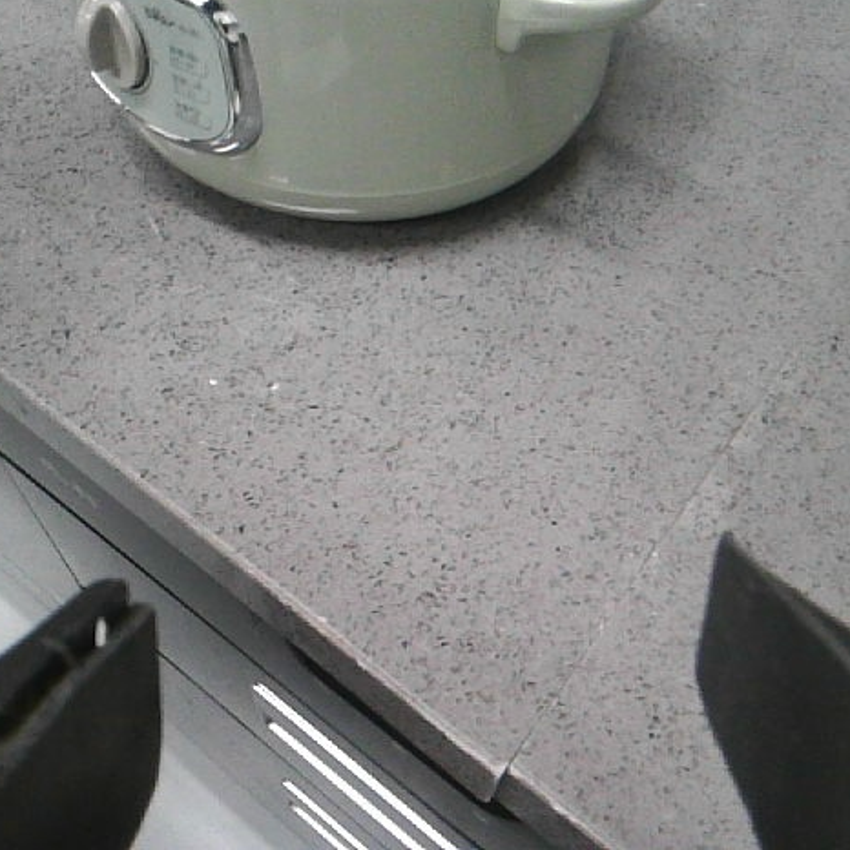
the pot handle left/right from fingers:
40mm to the right.
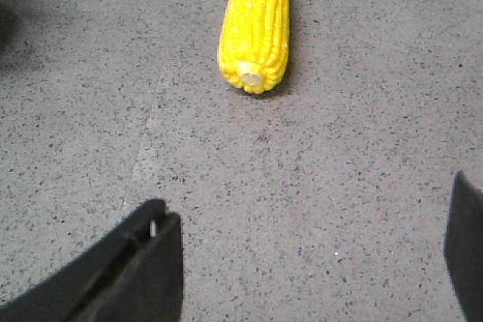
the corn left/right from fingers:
38mm to the left.
